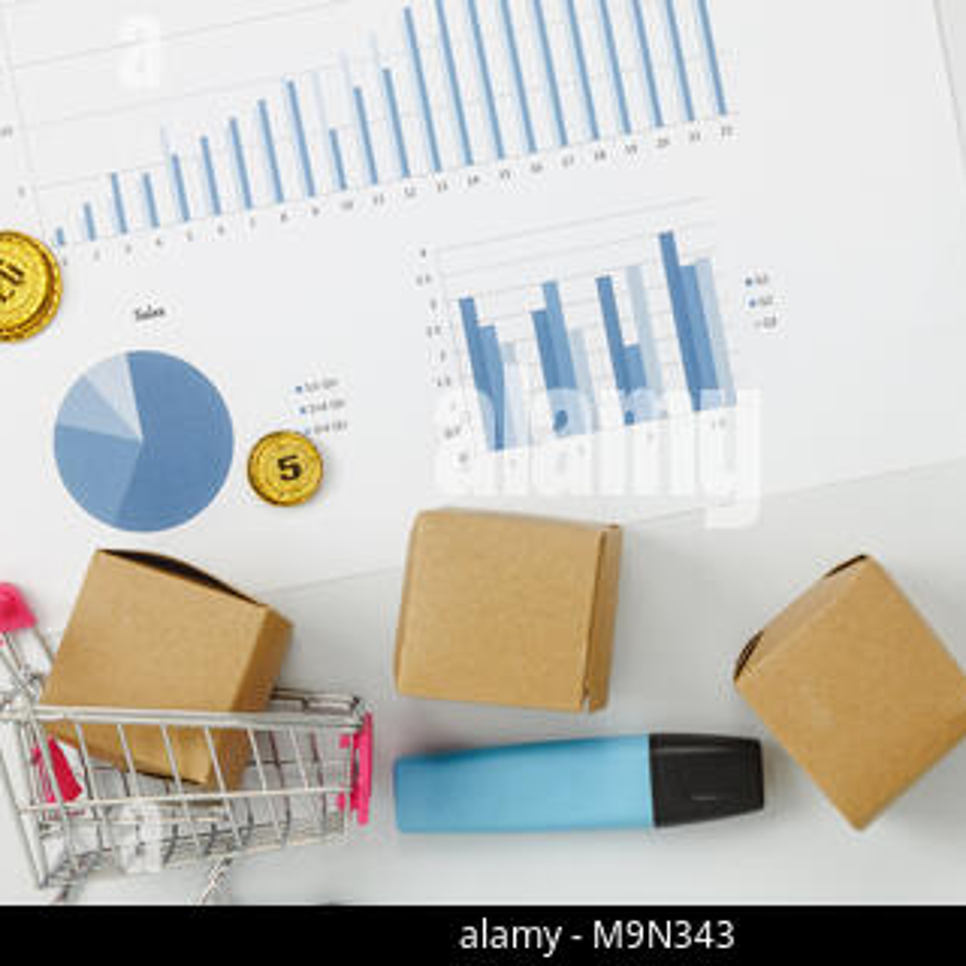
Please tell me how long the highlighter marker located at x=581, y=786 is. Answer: 10 cm.
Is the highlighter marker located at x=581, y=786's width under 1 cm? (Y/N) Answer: N.
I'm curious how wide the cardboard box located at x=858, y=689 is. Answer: 6 cm.
